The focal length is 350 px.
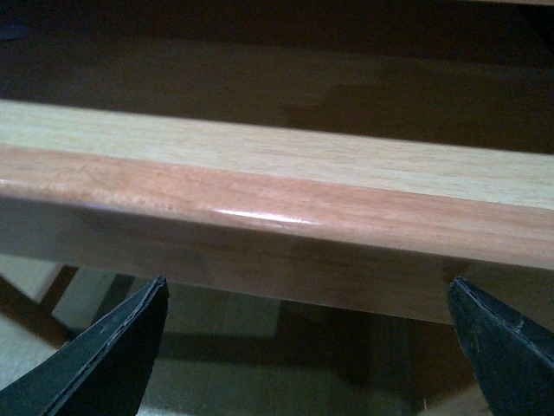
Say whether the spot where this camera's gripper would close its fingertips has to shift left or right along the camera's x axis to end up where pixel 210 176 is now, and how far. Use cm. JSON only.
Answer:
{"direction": "left", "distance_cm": 2.9}

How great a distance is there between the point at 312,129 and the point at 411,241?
8.2cm

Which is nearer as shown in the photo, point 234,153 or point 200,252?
point 200,252

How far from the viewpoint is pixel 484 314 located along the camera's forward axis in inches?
3.37

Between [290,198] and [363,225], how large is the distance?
0.88 inches

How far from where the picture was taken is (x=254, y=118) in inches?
6.48

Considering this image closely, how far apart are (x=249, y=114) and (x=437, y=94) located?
100 millimetres

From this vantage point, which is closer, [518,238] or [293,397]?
[518,238]

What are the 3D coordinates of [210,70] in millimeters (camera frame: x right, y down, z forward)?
(-37, -79, 193)

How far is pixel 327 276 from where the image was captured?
0.366 ft

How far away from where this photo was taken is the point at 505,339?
79mm

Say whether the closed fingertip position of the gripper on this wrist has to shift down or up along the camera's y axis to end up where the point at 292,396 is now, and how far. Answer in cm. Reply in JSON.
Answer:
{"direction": "down", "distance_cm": 35.7}

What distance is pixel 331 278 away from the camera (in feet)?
0.369

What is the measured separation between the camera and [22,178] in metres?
0.108

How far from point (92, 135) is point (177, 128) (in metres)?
0.038

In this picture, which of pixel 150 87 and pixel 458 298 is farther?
pixel 150 87

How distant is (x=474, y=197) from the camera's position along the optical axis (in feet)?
0.434

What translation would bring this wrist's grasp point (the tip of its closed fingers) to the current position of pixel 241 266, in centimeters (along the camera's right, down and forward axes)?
(-2.0, -0.4, 1.6)

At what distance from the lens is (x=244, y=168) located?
142mm

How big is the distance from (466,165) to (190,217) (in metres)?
0.115

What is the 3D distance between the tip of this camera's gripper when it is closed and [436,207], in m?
0.046

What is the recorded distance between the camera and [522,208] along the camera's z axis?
0.335ft

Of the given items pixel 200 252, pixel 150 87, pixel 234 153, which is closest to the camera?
pixel 200 252

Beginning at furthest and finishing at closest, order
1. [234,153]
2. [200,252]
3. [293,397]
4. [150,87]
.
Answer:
1. [293,397]
2. [150,87]
3. [234,153]
4. [200,252]

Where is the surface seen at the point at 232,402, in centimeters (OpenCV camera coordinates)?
(-9.1, 38.7, 69.7)

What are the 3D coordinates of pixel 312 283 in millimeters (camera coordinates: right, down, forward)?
(12, 24, 116)
